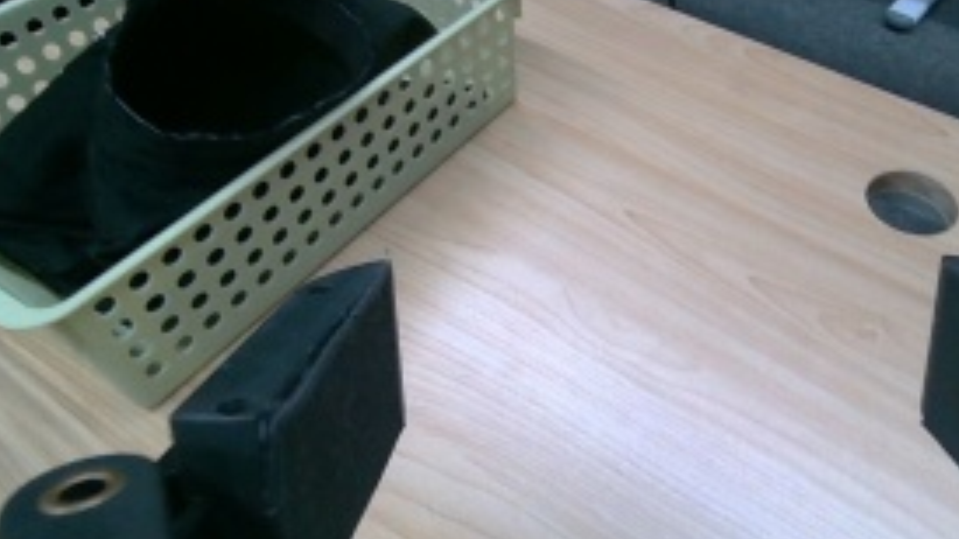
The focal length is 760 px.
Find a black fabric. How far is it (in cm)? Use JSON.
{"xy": [243, 50], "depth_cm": 37.6}
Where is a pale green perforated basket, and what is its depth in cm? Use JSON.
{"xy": [166, 313], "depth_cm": 31.0}
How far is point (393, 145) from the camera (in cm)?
39.0
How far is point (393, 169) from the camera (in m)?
0.40
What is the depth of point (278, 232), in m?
0.35
